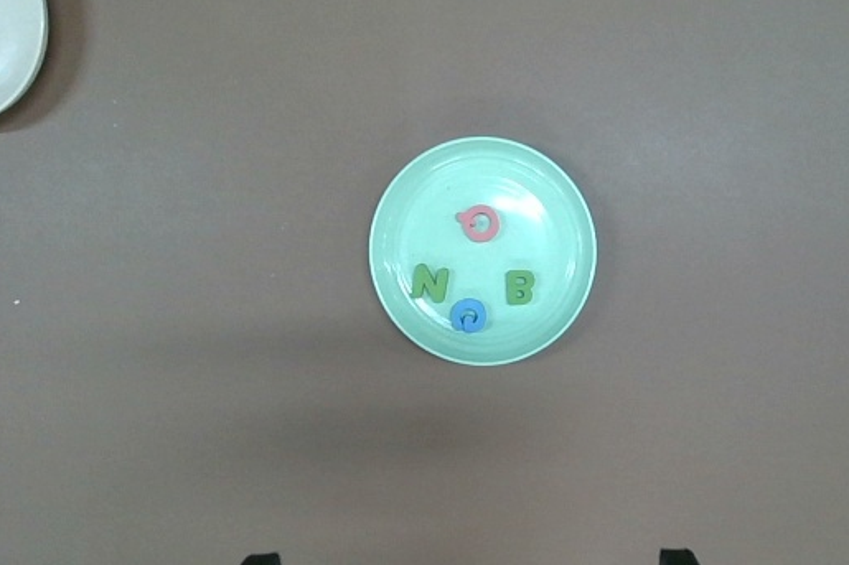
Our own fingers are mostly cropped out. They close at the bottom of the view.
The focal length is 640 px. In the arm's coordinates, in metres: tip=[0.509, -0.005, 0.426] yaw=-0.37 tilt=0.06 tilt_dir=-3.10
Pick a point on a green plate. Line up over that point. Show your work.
Green plate: at (551, 198)
Where the gripper would land: (523, 331)
Error right in the image ~ 0.026 m
Error up in the image ~ 0.118 m
Image right, in the arm's axes = (cos(yaw), sin(yaw)) = (cos(-0.37), sin(-0.37)) = (0.932, -0.362)
Image up, in the arm's axes = (-sin(yaw), cos(yaw)) = (0.362, 0.932)
Move = error right * image right + error up * image up = 0.026 * (0.932, -0.362) + 0.118 * (0.362, 0.932) = (0.067, 0.101) m
New position = tip + move = (0.509, -0.005) + (0.067, 0.101) = (0.576, 0.096) m
Distance to move = sqrt(0.067**2 + 0.101**2) = 0.121 m
Lined up to begin with (within 0.02 m)? 0.121 >= 0.02, so no
